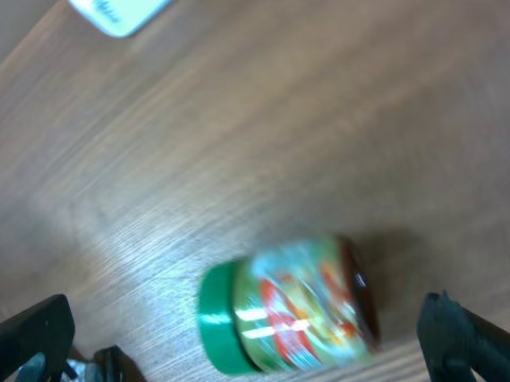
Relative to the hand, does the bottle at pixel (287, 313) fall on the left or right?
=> Right.
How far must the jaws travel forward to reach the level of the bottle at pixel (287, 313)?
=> Roughly 55mm.
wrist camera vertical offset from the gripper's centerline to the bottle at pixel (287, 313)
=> Down: 57mm.
